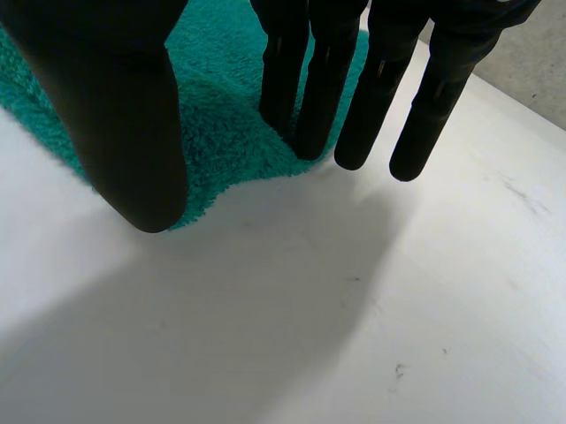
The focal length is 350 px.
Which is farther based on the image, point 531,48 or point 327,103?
point 531,48

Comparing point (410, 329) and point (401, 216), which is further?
point (401, 216)

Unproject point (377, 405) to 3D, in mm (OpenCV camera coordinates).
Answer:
(28, 57, 101)

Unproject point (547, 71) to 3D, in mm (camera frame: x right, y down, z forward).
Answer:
(400, -207, 516)

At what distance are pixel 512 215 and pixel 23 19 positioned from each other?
0.259m

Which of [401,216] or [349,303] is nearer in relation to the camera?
[349,303]

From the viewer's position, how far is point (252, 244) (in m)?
0.128

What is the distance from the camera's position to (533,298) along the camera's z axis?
0.554ft

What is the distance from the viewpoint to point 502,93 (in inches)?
21.53

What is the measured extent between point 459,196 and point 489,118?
8.81 inches

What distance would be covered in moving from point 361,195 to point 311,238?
0.151 ft

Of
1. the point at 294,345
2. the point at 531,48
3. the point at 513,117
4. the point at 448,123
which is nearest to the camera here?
the point at 294,345

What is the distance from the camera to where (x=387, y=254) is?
5.87 inches

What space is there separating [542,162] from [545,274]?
0.209 m

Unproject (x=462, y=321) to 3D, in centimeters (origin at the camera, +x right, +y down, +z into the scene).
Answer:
(7.3, 4.5, 13.8)

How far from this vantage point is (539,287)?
0.585 ft

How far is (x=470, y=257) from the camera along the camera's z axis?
0.173 metres

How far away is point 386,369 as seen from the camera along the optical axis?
0.110 meters

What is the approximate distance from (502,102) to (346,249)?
0.478 meters

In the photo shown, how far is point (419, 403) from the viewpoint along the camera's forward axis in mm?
106

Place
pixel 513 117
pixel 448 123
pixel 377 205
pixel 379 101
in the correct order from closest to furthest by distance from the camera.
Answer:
1. pixel 379 101
2. pixel 377 205
3. pixel 448 123
4. pixel 513 117

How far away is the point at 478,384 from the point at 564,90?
0.582 meters

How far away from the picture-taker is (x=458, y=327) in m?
0.135
